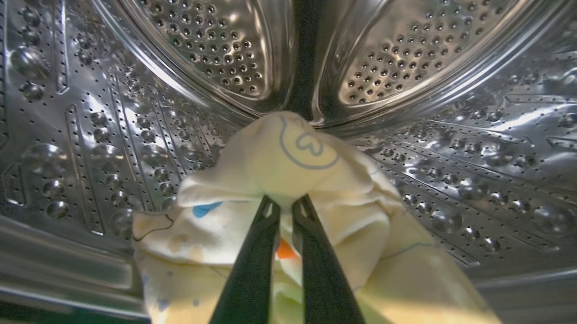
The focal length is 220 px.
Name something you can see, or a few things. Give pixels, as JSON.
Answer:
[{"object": "pale yellow garment", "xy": [289, 157]}]

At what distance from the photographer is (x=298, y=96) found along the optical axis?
27.0cm

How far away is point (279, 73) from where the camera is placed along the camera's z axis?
25.9cm

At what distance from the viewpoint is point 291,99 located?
0.894ft

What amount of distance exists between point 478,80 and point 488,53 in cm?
2.7

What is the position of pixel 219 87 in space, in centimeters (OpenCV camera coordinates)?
(-8.3, -8.7, 27.0)

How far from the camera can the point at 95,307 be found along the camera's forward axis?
0.094 meters

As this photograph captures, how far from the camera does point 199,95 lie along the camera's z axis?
259 mm

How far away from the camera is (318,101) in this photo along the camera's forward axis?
272 millimetres

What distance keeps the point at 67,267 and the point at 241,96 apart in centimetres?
22.7

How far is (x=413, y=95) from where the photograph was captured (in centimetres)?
24.8

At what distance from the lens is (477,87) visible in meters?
0.210

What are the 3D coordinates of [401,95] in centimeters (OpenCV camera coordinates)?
(13.5, -7.4, 25.4)
